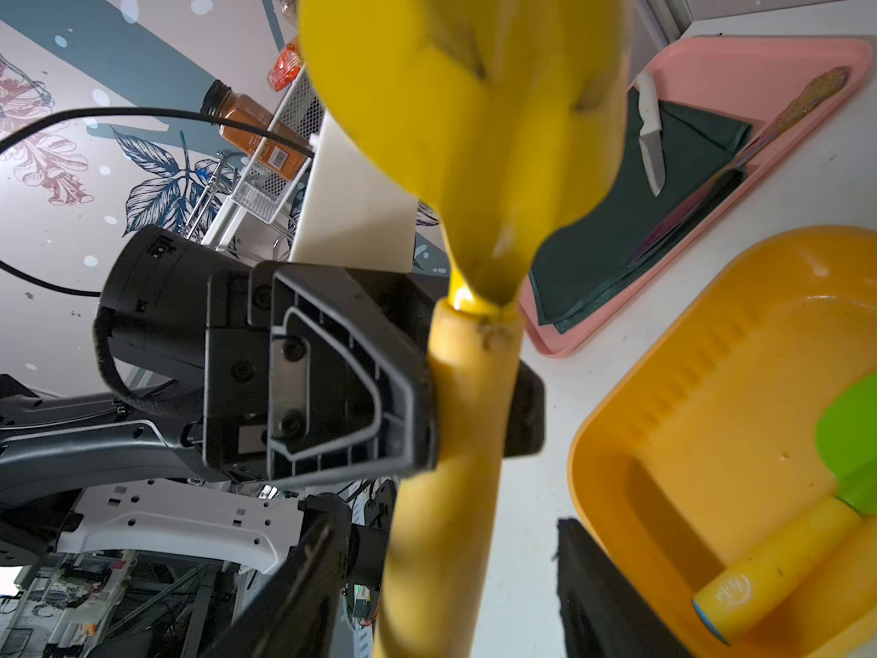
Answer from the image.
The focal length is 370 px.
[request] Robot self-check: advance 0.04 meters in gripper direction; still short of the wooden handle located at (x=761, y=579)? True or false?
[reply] True
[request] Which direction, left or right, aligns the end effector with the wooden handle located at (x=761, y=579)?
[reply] Right
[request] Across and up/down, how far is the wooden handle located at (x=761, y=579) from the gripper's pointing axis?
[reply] Right: 0.178 meters, then down: 0.121 meters
